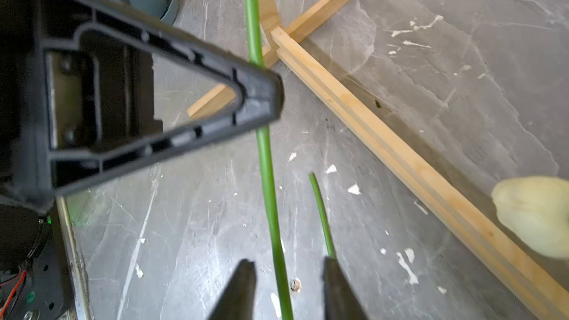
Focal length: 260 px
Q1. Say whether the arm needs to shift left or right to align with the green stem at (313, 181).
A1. right

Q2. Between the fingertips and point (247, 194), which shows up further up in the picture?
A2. point (247, 194)

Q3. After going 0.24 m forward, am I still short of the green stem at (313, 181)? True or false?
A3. false

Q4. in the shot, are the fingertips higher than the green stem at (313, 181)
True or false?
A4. false

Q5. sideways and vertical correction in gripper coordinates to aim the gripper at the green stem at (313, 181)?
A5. right 0.030 m, then down 0.077 m

